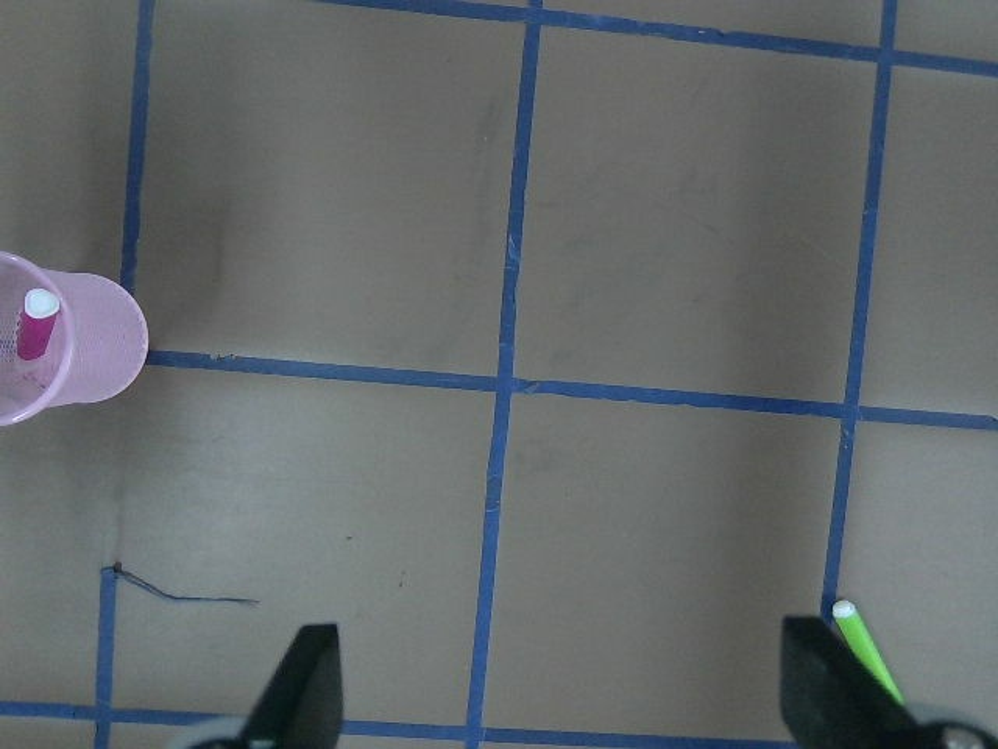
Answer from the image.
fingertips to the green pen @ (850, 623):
41.9 centimetres
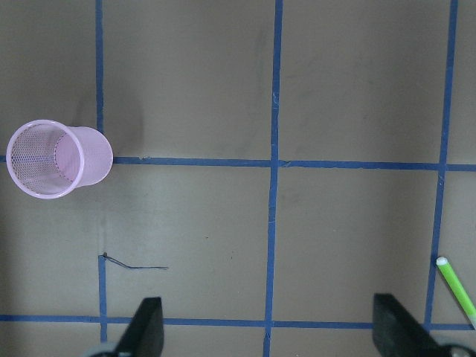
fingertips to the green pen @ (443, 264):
44.1 centimetres
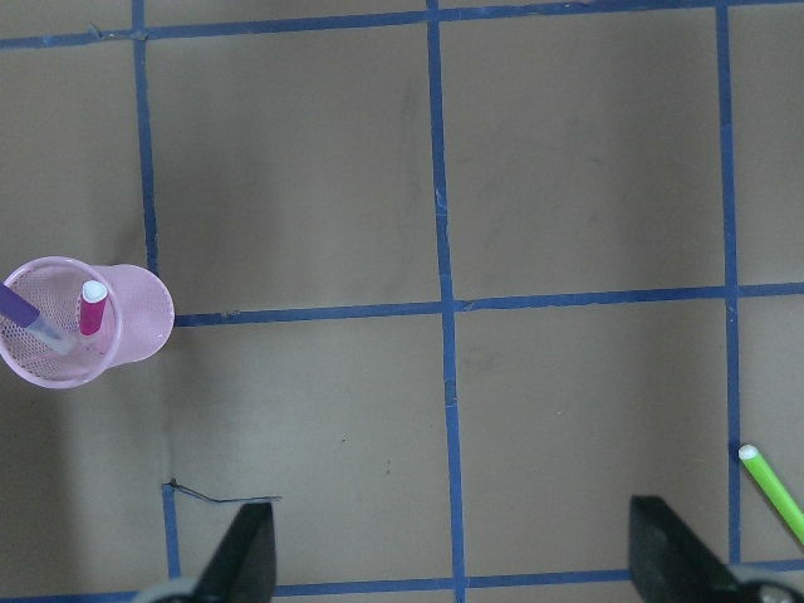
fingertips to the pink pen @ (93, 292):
31.5 centimetres
